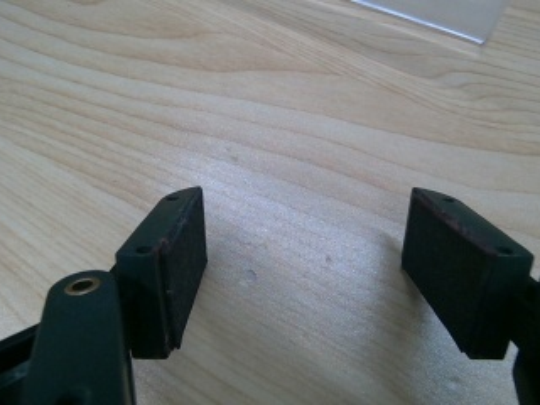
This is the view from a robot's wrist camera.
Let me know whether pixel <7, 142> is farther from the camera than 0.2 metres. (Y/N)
N
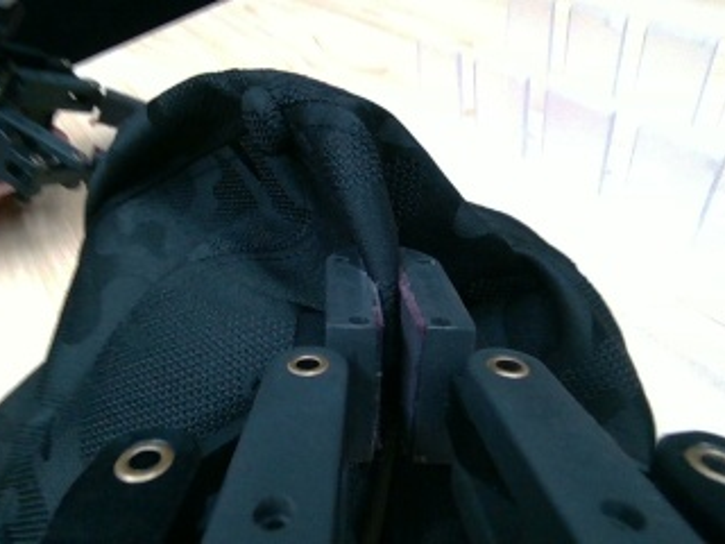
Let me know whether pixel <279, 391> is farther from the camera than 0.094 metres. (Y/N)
N
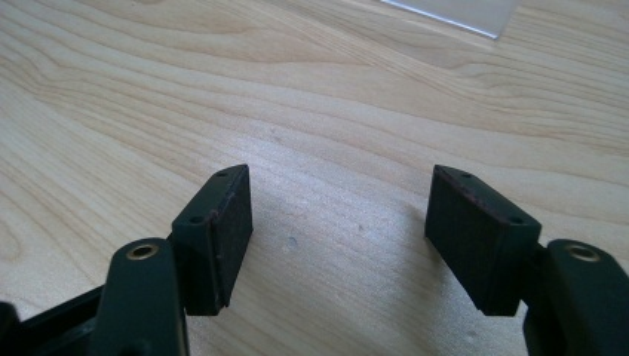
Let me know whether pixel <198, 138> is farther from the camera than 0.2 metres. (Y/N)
N
